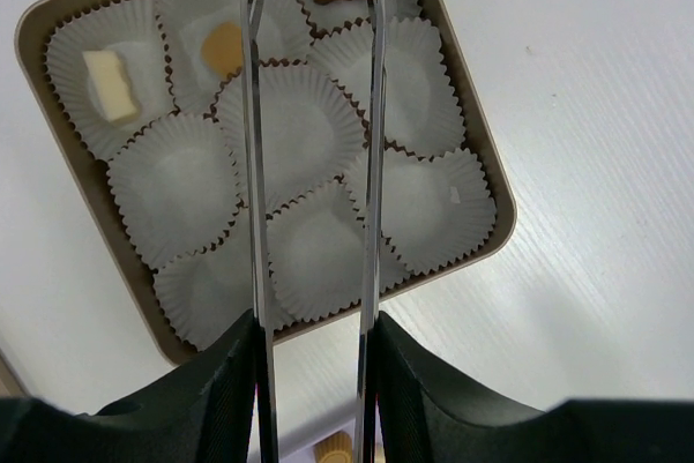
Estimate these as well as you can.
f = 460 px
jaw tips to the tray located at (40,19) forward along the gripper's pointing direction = 5.5in
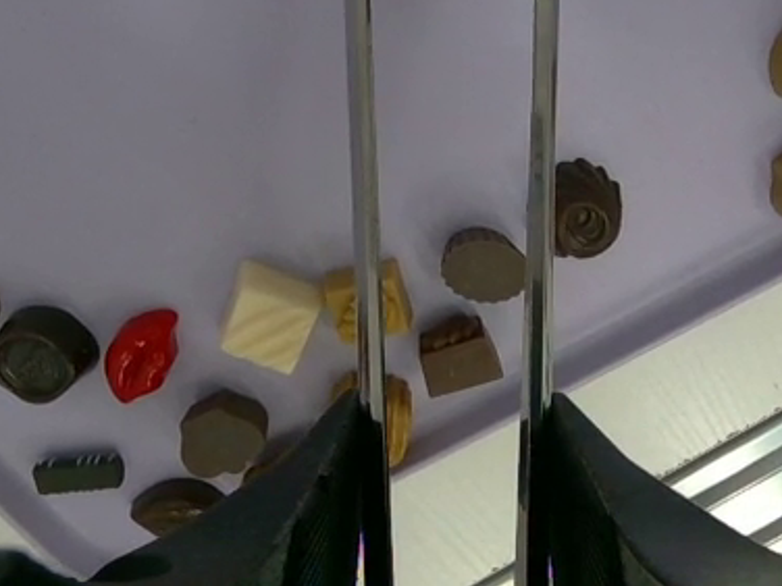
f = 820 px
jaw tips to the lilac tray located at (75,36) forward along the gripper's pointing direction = 4.5in
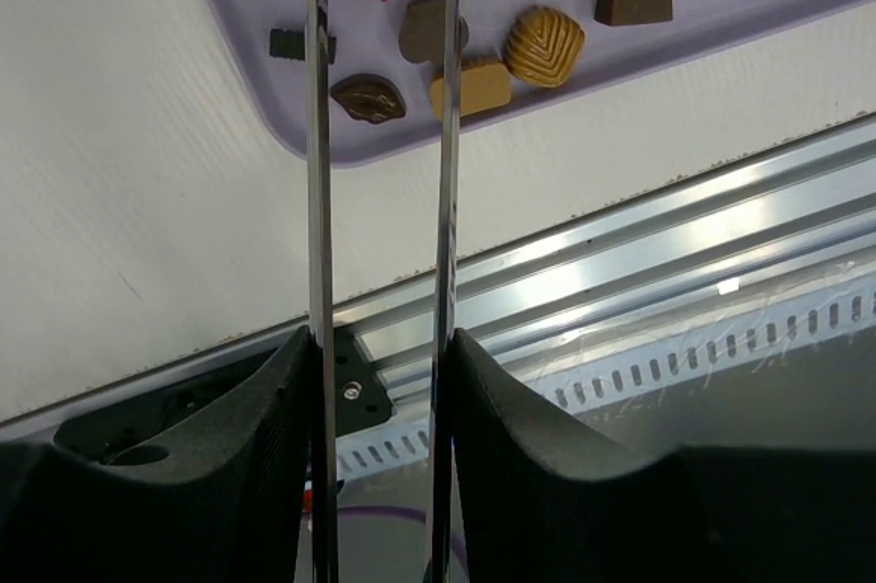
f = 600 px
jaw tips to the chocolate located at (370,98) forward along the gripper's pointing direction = 5.0in
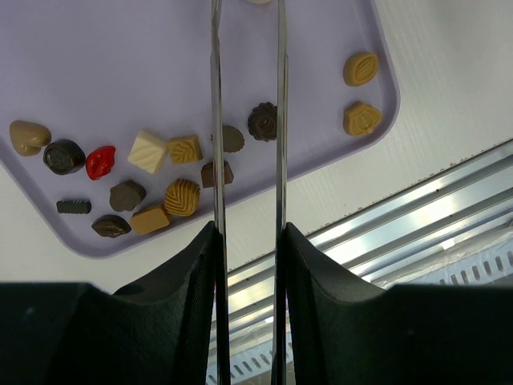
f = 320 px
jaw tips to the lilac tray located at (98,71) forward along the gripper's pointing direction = 5.6in
